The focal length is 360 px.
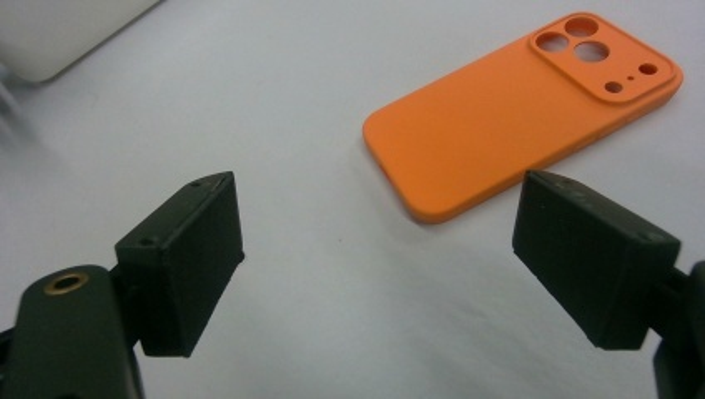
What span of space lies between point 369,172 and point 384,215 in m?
0.028

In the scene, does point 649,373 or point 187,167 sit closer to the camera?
point 649,373

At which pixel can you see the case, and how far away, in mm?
(516, 113), 185 mm

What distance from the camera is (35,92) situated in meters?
0.311

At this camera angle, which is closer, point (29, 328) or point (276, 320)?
point (29, 328)

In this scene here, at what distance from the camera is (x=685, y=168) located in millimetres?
158

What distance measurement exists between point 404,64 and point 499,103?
0.228ft

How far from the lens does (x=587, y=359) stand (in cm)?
13.1

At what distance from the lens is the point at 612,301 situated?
7.2cm

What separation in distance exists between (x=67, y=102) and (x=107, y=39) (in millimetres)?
78

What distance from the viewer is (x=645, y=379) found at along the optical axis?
0.125 m

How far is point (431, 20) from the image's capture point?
245 millimetres

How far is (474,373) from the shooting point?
0.137 m

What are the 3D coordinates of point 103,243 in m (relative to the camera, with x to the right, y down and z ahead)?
(-0.145, 0.025, 0.210)

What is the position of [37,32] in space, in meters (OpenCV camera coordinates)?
(-0.247, -0.133, 0.283)

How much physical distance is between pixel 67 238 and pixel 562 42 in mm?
315

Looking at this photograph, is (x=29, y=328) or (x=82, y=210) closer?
(x=29, y=328)

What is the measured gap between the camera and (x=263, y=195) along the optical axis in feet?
0.665
